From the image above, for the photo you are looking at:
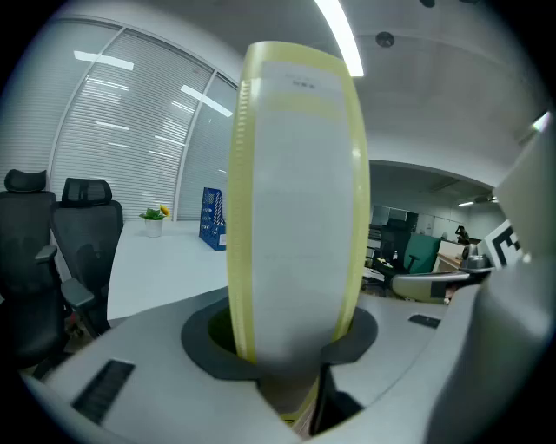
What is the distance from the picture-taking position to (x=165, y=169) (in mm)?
829

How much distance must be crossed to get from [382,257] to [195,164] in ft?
9.27

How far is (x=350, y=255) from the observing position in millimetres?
52

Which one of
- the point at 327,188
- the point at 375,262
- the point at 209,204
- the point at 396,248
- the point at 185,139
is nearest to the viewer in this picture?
the point at 327,188

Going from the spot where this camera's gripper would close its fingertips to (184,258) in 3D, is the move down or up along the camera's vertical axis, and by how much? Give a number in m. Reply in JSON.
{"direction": "down", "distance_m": 0.093}

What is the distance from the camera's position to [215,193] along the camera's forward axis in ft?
2.43

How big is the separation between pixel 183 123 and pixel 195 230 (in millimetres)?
943

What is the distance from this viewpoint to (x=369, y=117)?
6.158 feet

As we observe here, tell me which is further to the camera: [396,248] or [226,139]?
[396,248]

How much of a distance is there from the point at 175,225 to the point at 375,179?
4.23 m

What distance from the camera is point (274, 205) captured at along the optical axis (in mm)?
51

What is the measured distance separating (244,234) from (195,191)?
4.316 ft

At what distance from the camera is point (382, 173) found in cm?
262.6

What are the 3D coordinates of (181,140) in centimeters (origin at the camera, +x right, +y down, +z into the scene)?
(-82.3, -69.2, 86.5)

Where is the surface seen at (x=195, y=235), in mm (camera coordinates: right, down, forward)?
(-517, 93, 741)

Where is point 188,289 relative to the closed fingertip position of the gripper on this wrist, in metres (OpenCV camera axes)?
(-0.234, 0.123, 0.165)

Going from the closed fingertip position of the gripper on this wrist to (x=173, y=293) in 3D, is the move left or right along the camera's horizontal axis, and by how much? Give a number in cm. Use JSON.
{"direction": "left", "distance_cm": 25.5}

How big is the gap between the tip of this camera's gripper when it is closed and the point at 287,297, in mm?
60

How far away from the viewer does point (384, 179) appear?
114.76 inches

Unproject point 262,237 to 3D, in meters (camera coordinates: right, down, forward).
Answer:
(-0.006, 0.007, 0.052)

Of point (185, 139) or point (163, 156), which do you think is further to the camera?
point (185, 139)

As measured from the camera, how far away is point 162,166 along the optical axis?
0.80 metres

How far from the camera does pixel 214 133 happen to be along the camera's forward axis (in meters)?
1.09

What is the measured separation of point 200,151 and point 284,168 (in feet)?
4.51

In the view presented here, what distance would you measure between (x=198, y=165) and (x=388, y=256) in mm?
2823

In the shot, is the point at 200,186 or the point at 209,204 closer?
the point at 209,204

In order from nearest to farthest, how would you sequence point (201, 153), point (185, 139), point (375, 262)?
point (185, 139) → point (201, 153) → point (375, 262)
